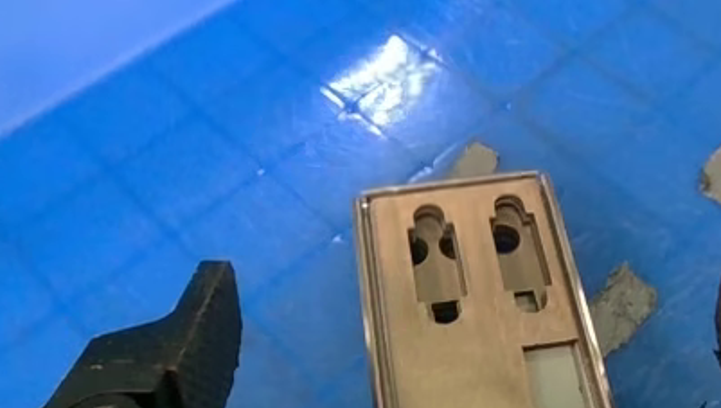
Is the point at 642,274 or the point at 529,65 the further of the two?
the point at 529,65

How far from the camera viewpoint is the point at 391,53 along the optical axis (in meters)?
0.340

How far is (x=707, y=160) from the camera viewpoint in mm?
278

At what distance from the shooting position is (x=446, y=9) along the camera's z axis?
0.353m

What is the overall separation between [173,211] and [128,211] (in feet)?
0.059

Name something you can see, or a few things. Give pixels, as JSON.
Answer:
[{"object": "plate", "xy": [491, 398]}]

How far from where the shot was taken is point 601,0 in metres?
0.342

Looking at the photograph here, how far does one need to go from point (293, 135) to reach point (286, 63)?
4.4 cm

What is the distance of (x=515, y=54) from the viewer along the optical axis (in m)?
0.329

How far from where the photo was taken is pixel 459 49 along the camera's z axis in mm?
335

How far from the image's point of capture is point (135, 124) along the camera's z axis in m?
0.334

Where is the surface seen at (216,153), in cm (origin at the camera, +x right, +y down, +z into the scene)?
(-5.6, -2.0, 31.7)

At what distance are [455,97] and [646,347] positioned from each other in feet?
0.424

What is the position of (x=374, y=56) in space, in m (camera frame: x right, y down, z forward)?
(0.007, -0.063, 0.340)

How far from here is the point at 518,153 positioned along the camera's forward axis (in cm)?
29.4

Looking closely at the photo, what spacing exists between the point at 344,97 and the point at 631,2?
5.29 inches
